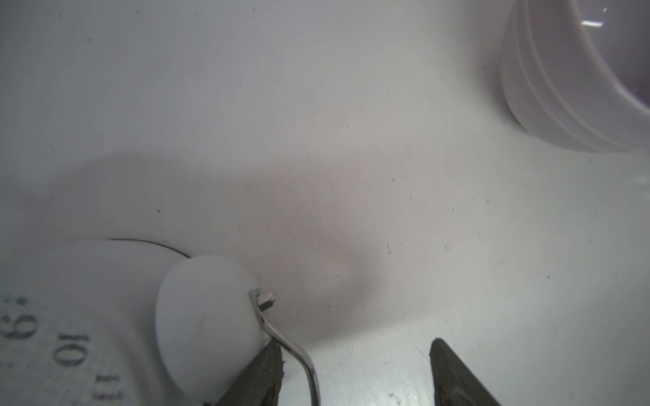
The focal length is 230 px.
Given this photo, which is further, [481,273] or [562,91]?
[481,273]

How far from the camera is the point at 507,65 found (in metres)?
0.13

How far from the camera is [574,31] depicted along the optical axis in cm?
9.4

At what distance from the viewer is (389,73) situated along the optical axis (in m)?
0.15

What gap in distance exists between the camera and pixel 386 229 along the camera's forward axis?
5.41 inches

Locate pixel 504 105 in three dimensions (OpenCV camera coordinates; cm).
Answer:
(11.6, -6.8, 15.7)

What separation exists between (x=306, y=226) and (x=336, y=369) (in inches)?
2.94

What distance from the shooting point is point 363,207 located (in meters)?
0.14

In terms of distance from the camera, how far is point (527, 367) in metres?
0.14

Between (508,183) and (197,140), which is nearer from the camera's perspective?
(197,140)

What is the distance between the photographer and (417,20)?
6.15 inches

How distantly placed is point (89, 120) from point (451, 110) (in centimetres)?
21.2

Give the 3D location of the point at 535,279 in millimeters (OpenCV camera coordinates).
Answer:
(129, 41, 147)

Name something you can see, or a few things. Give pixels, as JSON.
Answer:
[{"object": "alarm clock", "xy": [203, 317]}]

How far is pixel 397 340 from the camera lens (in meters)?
0.13

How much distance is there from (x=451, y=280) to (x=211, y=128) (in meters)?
0.17

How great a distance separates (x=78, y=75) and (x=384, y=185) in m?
0.18

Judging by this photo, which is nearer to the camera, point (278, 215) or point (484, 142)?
point (278, 215)
